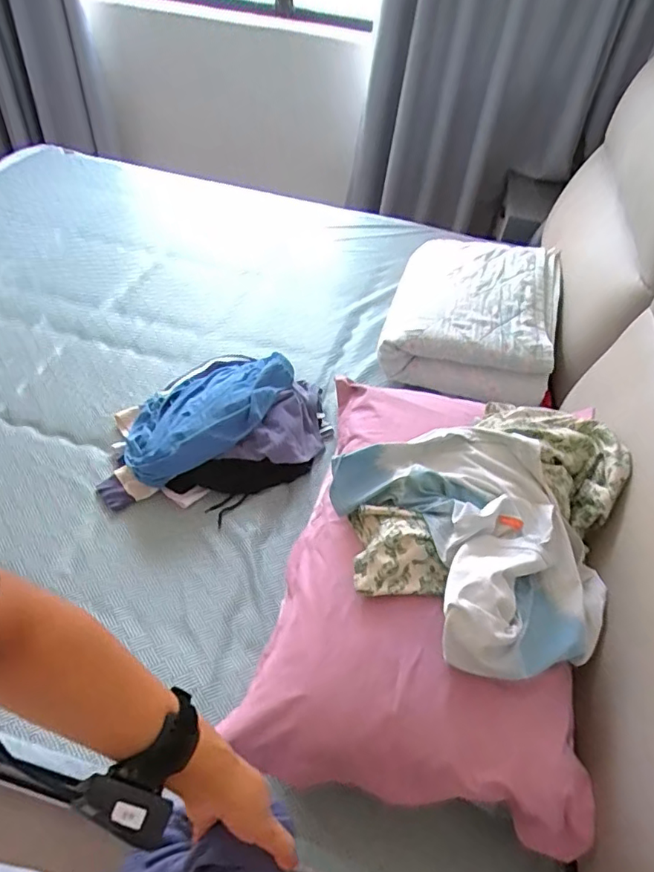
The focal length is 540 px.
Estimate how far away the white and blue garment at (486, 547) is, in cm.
76.5
